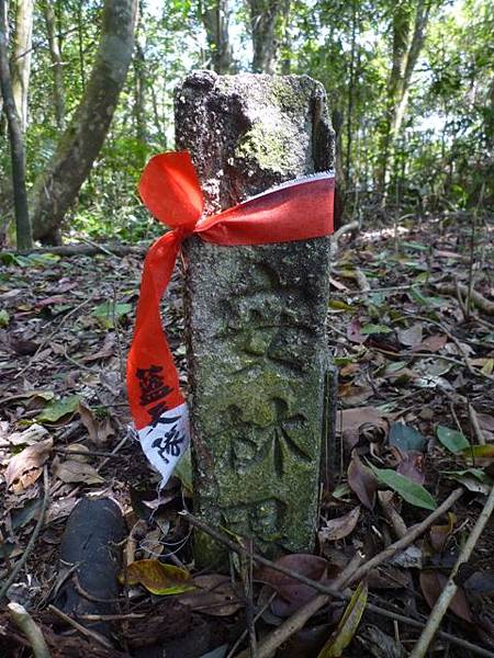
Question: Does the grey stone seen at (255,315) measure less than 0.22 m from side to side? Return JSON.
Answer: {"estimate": true}

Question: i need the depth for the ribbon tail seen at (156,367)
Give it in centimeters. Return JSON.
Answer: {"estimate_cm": 68.6}

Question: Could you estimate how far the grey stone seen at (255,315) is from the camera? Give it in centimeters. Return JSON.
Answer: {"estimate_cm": 67.5}

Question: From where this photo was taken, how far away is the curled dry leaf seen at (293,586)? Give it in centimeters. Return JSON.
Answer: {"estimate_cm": 67.9}

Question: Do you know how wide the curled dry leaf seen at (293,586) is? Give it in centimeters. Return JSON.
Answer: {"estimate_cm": 4.2}

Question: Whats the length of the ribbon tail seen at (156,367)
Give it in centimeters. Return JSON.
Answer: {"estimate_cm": 19.9}

